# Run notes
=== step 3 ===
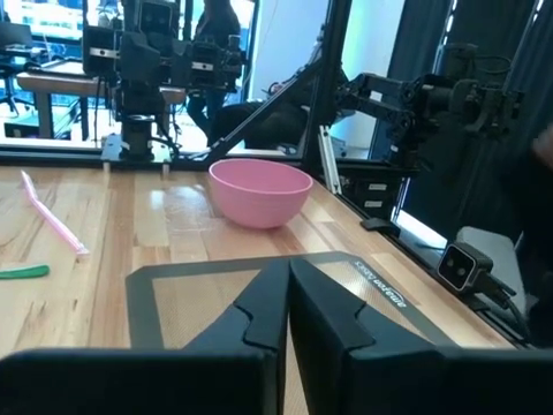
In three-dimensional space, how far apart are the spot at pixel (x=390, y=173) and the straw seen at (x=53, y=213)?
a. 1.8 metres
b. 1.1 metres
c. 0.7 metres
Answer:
c.
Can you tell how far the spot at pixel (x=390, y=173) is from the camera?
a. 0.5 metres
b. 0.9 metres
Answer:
b.
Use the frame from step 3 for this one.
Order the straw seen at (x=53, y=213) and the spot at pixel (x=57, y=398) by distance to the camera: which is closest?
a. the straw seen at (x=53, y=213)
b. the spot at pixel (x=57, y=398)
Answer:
b.
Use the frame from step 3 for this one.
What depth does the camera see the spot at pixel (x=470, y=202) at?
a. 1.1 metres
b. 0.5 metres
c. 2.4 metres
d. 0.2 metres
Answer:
c.
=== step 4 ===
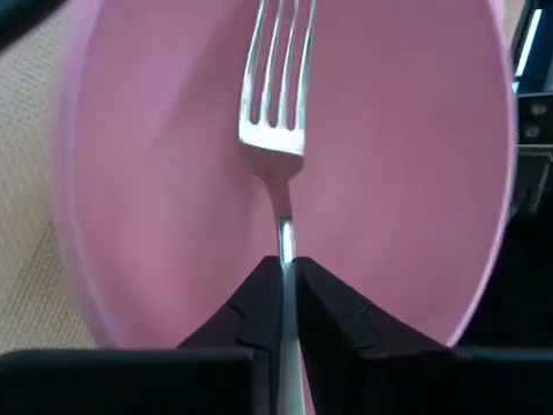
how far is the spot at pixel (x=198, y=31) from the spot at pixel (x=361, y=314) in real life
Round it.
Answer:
0.1 metres
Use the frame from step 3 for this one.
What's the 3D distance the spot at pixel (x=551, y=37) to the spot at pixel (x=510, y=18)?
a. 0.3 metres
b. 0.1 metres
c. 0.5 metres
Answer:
a.
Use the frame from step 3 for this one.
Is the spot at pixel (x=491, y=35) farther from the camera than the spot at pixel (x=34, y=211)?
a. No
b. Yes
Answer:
b.
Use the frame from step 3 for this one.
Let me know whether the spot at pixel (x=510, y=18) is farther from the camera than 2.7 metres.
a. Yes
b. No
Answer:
b.
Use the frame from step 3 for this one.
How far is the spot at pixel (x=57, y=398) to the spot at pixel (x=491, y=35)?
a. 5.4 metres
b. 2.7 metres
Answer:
b.
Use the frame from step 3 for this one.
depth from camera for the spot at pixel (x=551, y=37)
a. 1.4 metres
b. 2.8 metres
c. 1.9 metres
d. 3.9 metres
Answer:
c.
